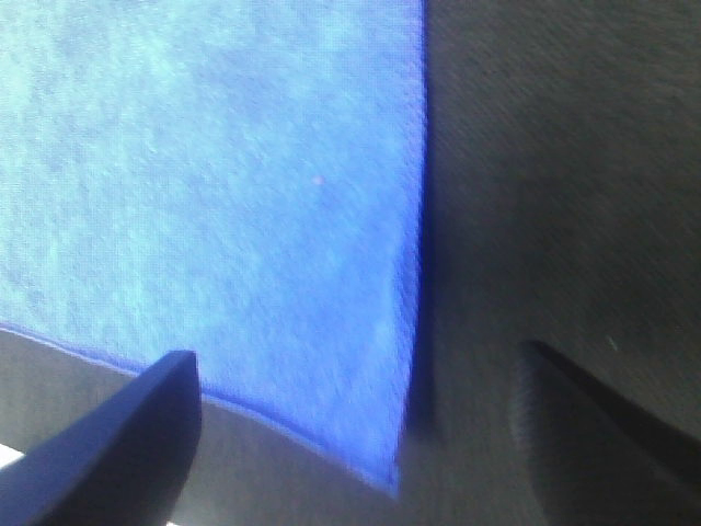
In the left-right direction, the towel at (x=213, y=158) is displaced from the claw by 49 millimetres left.
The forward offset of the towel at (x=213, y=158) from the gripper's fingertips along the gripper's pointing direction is 102 millimetres.
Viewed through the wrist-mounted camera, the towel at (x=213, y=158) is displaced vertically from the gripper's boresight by 29 millimetres up.
